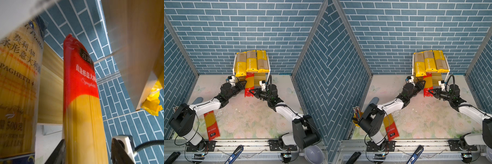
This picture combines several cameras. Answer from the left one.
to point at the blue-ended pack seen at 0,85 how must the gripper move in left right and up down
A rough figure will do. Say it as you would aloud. nine centimetres left and five centimetres up
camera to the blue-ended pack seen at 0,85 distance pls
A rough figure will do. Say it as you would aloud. nine centimetres
